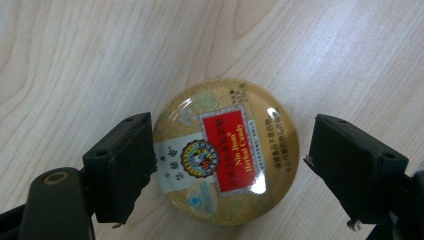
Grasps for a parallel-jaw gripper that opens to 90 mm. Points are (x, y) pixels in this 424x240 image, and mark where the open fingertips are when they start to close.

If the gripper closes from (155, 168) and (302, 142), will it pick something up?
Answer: Yes

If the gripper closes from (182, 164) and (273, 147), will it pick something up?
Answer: No

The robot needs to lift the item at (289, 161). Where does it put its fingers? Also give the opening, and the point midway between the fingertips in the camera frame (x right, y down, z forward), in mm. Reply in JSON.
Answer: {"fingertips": [[145, 157], [309, 133]], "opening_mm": 90, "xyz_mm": [7, 14, 118]}

